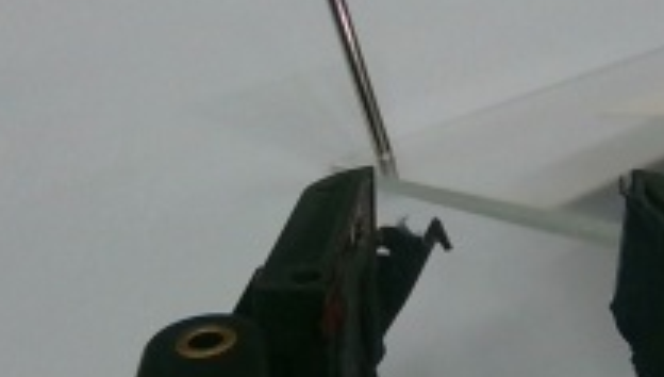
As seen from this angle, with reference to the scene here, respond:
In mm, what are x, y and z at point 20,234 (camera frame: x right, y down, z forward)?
(-94, 14, 228)

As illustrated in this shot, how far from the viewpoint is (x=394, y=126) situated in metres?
0.262

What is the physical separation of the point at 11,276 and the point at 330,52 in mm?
146

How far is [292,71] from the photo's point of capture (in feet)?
0.936

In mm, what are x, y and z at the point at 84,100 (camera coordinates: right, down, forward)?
(-90, -32, 274)

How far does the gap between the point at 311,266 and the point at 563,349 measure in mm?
139

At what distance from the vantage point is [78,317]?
0.677 feet

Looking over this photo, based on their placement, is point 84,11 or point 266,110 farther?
point 84,11

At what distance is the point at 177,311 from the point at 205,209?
1.57 inches

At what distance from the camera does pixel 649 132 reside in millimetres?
259

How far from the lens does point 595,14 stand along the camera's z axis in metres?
0.318

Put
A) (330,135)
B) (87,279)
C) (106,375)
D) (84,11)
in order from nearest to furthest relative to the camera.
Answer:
(106,375), (87,279), (330,135), (84,11)

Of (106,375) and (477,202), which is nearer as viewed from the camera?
(106,375)

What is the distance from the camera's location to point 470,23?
0.311 metres

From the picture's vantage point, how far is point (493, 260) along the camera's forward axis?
0.712ft

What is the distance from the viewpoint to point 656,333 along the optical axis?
8.4 cm

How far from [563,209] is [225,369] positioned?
0.187m

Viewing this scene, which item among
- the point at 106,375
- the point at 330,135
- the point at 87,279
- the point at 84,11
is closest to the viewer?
the point at 106,375

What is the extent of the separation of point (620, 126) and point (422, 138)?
80mm

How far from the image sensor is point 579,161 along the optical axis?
248mm

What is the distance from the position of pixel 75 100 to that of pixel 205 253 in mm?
93

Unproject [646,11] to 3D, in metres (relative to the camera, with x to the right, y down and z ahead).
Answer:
(0.154, -0.087, 0.322)

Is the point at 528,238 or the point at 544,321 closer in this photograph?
the point at 544,321
